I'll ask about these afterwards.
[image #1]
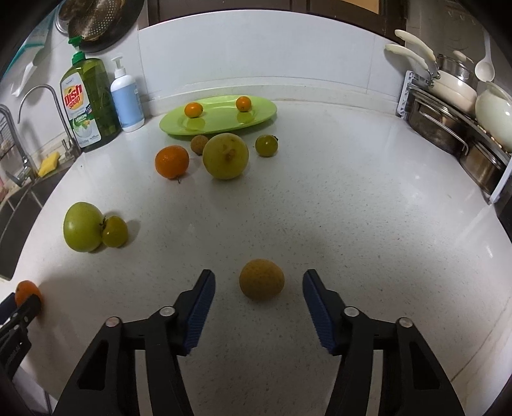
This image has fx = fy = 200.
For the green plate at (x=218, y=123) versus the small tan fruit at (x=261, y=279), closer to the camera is the small tan fruit.
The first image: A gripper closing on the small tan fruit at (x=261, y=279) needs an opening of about 2.9 cm.
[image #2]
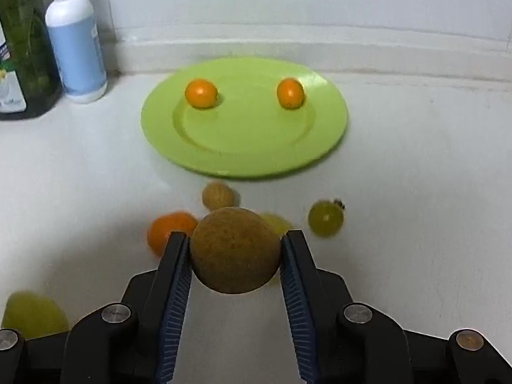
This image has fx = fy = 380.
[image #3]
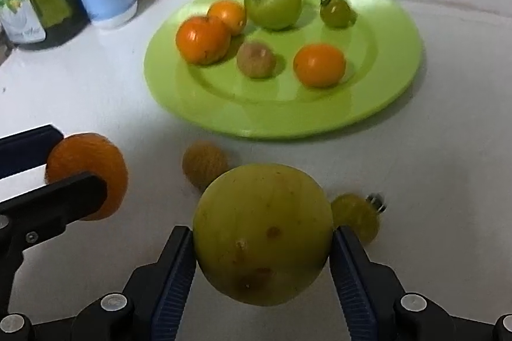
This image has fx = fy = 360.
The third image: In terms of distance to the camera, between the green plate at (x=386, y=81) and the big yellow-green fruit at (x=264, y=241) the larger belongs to the green plate.
